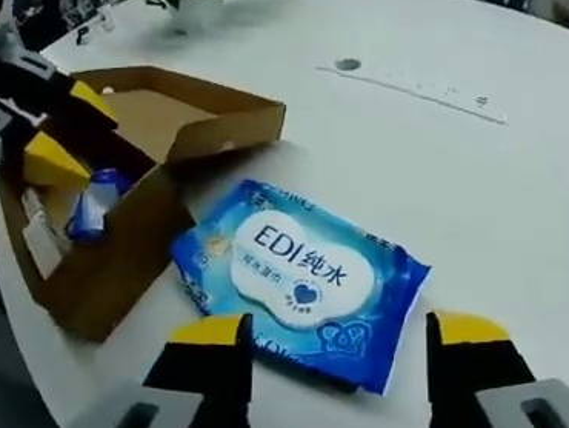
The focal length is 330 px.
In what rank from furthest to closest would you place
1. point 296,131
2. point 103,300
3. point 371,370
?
point 296,131 > point 103,300 > point 371,370

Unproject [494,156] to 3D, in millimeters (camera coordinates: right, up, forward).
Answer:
(230, 59, 300)

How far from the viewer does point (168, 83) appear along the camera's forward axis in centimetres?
45.0

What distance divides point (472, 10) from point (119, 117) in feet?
2.68

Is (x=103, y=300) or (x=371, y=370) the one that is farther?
(x=103, y=300)

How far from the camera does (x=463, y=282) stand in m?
0.23

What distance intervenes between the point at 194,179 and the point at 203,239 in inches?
4.87

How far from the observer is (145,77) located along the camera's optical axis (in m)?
0.47

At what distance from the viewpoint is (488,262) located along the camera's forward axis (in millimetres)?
232

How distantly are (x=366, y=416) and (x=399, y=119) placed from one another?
32.1cm

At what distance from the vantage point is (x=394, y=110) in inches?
14.71

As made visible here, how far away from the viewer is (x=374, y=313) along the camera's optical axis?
20.1 centimetres

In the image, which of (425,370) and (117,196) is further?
(117,196)

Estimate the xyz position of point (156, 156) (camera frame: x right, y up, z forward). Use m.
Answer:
(-0.109, 0.045, 0.253)

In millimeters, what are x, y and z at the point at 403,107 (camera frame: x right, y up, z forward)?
(150, 135, 376)

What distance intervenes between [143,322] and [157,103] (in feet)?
1.00

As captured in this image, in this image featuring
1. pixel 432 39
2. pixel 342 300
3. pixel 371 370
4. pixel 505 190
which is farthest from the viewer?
pixel 432 39

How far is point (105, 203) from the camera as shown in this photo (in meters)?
0.29

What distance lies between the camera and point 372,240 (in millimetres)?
232

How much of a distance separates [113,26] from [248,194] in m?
1.15

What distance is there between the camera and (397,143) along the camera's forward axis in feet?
1.10

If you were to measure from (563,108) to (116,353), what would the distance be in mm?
628
